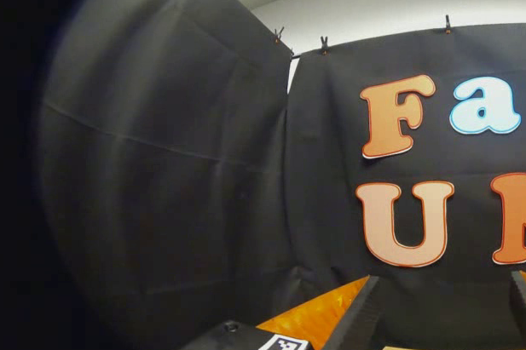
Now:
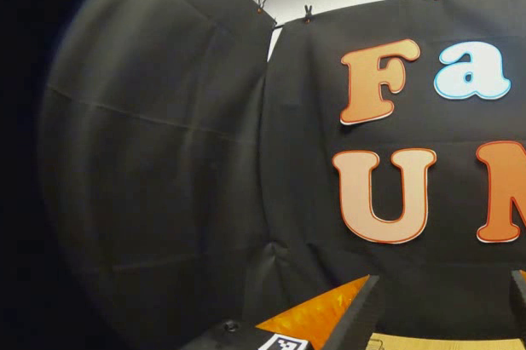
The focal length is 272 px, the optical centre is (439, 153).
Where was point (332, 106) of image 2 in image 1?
[354, 140]
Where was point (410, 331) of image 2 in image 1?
[431, 345]
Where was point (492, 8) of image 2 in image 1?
[501, 41]
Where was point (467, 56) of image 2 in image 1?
[480, 92]
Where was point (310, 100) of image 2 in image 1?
[331, 132]
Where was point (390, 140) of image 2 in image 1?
[410, 173]
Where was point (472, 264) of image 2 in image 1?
[488, 284]
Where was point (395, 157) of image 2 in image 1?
[416, 189]
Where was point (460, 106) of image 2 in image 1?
[475, 140]
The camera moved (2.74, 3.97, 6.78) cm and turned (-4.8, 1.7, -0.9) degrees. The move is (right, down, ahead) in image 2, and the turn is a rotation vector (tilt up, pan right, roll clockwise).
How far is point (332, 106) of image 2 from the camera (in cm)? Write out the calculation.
Same point in image 1: (354, 140)
Lens distortion: too large to triangulate
Depth by eye: about 86.4 cm
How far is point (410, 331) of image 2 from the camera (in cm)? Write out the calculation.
Same point in image 1: (431, 345)
Lens distortion: too large to triangulate
Depth by eye: about 67.9 cm
